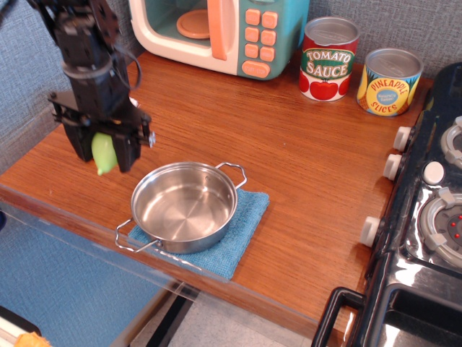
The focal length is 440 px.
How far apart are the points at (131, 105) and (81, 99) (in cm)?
4.3
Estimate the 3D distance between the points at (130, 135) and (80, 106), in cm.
4.9
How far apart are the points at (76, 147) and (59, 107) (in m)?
0.041
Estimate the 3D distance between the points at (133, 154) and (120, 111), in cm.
5.4
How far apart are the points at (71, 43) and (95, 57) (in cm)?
2.0
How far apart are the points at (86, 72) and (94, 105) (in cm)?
3.5
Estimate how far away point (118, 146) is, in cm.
39.6
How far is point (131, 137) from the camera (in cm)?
39.3
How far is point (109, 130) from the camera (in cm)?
40.0
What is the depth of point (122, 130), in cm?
39.0
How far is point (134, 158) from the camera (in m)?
0.430
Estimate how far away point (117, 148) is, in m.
0.398
